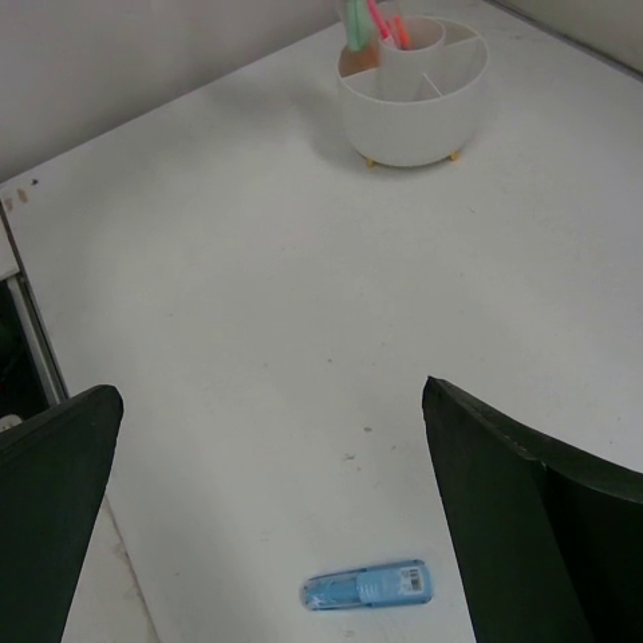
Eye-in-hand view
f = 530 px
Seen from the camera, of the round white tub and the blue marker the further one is the round white tub.
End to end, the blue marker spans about 0.09 m.
